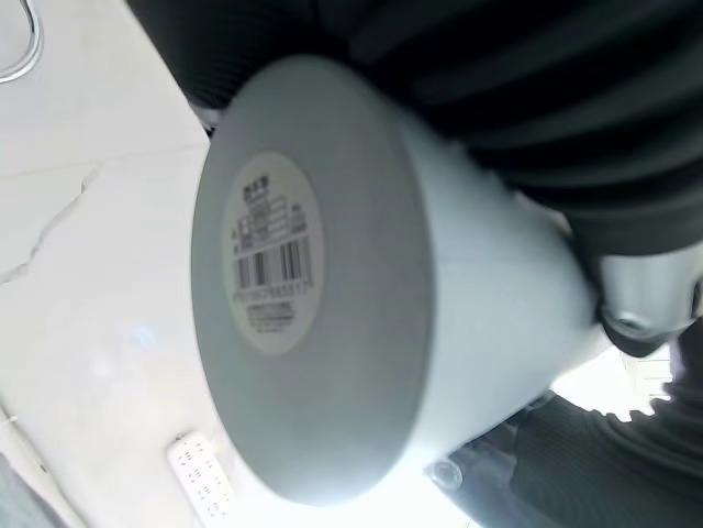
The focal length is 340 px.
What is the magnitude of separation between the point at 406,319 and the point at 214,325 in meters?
0.056

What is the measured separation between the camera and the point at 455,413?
0.202 feet

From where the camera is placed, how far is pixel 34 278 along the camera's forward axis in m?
0.571

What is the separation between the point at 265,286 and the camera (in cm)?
7.3

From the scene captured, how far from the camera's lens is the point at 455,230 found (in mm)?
54

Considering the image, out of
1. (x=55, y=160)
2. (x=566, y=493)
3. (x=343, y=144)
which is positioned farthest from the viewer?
(x=55, y=160)

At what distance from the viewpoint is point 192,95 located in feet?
0.268

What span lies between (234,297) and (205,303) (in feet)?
0.047

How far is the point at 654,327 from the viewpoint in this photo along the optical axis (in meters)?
0.086

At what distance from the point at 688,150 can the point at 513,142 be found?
24 mm

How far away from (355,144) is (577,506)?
11.6 cm

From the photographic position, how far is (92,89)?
0.671 metres

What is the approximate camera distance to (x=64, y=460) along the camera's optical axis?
1.804 ft

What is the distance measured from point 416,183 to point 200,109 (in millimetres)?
66

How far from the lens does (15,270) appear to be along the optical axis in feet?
1.822

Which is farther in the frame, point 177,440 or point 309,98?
point 177,440

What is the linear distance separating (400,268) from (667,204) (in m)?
0.047

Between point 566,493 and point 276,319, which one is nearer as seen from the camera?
point 276,319

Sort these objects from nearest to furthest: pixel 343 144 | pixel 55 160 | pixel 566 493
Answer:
1. pixel 343 144
2. pixel 566 493
3. pixel 55 160

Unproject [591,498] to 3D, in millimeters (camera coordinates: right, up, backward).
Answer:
(66, -62, -96)

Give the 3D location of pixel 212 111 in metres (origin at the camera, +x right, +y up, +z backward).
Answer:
(-0.036, 0.042, -0.084)

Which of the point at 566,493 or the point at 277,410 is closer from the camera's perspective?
the point at 277,410

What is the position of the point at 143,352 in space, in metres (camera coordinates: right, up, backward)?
(-0.415, -0.136, -0.658)
